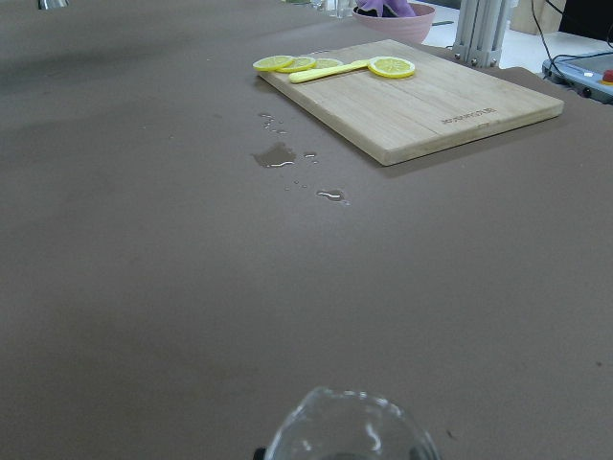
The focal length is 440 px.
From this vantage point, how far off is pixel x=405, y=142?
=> Approx. 41.6cm
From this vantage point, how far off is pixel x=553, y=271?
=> Approx. 29.2cm
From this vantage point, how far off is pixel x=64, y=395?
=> Approx. 22.7cm
